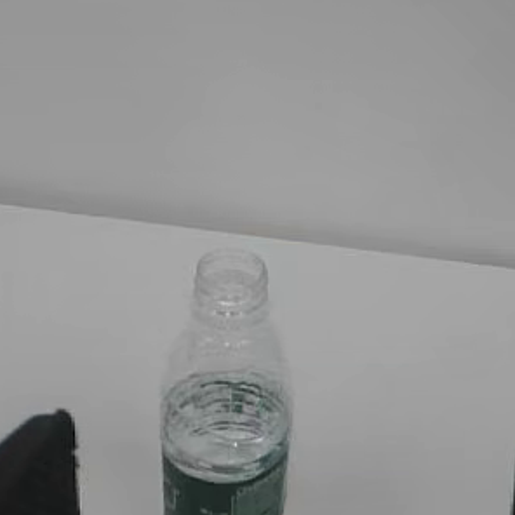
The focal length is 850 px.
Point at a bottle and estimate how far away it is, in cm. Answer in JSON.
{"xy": [225, 388], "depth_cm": 36.2}
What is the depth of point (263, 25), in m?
0.57
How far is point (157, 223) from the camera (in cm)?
65.8
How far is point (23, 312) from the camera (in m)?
0.56
